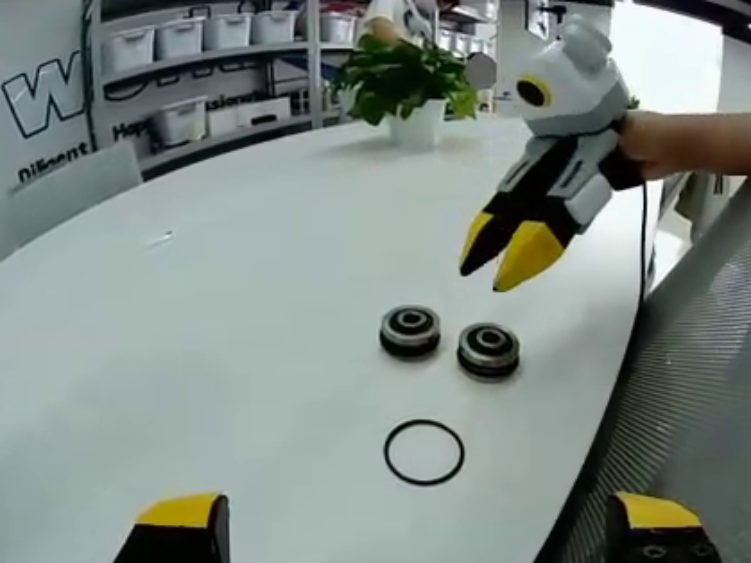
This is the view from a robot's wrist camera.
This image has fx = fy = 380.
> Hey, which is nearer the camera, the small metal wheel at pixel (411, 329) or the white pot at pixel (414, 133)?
The small metal wheel
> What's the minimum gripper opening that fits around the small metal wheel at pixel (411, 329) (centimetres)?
About 4.1 centimetres
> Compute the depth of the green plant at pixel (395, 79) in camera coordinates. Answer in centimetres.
About 74.5 centimetres
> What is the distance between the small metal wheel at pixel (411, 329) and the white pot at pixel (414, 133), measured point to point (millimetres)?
About 756 millimetres
